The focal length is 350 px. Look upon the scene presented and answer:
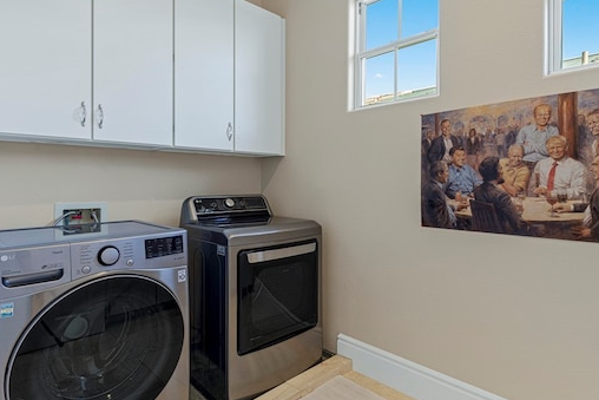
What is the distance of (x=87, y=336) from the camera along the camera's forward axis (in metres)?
1.34

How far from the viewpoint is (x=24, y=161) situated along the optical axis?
1.68 m

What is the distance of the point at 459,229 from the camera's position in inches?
64.0

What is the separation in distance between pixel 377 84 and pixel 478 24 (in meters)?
0.61

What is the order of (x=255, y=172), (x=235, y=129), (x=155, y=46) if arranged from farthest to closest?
(x=255, y=172) > (x=235, y=129) > (x=155, y=46)

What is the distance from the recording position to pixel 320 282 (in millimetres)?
2140

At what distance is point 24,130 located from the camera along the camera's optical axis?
1.42 metres

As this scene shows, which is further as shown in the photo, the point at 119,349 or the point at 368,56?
the point at 368,56

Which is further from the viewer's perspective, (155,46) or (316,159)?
(316,159)

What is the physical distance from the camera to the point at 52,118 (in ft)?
4.87

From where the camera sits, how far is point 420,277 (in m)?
1.77

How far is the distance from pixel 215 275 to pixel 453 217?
1.19 metres

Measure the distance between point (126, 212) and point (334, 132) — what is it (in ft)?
4.25

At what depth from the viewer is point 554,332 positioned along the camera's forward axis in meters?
1.39

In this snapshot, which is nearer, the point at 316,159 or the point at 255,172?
the point at 316,159

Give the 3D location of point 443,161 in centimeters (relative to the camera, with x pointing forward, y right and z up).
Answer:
(165, 69, 19)

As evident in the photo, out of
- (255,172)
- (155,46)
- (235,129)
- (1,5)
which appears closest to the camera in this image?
(1,5)

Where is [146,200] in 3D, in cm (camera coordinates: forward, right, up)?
(209, -90, 0)

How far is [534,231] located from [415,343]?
2.66 feet

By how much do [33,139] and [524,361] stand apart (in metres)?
2.31

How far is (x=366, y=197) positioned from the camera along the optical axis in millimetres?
1975

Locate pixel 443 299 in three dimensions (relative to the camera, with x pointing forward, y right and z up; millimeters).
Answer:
(1694, 701, -477)

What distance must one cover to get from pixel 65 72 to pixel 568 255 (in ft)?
7.20
